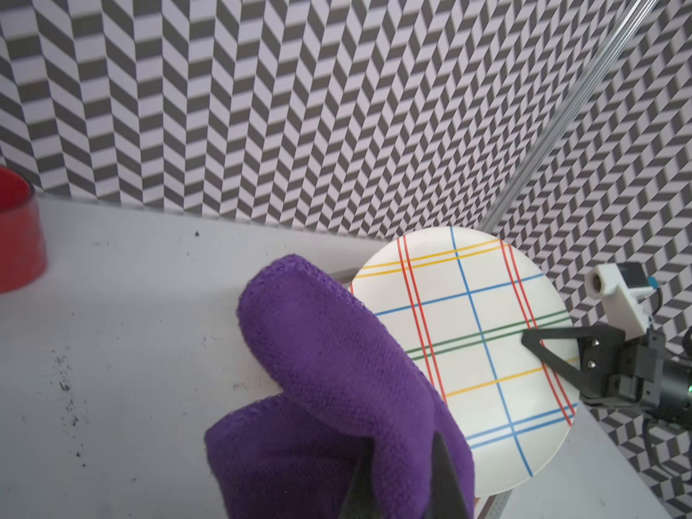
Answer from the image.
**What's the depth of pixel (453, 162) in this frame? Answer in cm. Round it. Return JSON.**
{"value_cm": 65}

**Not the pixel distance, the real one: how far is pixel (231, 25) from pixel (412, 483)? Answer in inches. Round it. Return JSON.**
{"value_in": 19}

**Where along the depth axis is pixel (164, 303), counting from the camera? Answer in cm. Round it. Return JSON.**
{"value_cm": 38}

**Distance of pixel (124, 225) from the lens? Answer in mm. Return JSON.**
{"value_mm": 448}

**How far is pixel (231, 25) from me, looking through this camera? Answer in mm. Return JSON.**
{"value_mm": 377}

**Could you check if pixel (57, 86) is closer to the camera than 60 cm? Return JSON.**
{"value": true}

